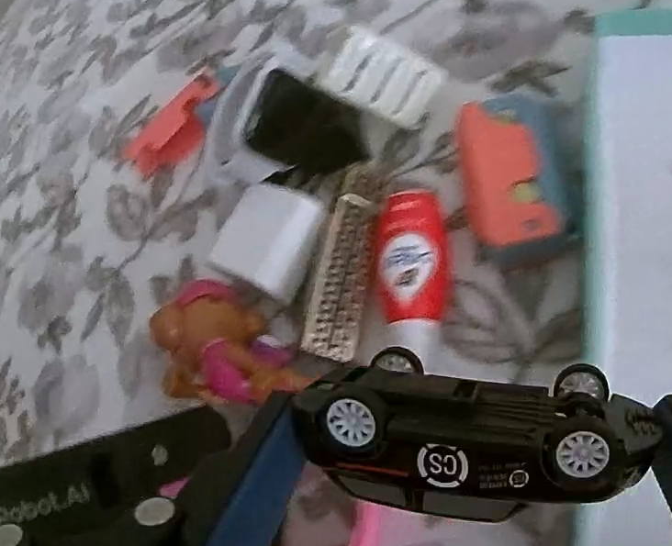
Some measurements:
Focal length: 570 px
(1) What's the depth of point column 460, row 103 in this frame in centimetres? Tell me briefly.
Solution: 25.3 centimetres or so.
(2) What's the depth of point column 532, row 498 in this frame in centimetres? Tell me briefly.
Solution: 9.5 centimetres or so.
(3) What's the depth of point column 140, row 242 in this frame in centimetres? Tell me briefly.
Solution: 30.8 centimetres or so.
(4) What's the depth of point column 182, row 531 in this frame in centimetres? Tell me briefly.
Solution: 7.6 centimetres or so.
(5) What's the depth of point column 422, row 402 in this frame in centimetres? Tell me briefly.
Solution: 10.4 centimetres or so.
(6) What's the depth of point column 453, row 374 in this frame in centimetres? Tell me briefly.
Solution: 20.3 centimetres or so.
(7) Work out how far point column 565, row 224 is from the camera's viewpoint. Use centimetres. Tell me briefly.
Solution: Point column 565, row 224 sits about 18.8 centimetres away.
